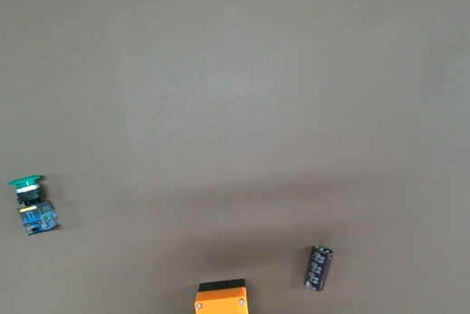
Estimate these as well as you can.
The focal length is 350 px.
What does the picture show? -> It shows a few small electrical parts spread out on a plain brownish-grey surface.
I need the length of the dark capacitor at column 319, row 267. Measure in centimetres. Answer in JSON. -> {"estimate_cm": 6.9}
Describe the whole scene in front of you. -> A plain brownish-grey surface fills the view, and most of it is empty. A green-topped button with a blue part sits at the left, a dark cylindrical capacitor lies toward the lower right, and an orange and black box is partly cut off at the bottom edge. Soft shadows fall across the lower part of the surface.
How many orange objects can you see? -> One
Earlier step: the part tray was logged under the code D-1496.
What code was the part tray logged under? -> D-1496
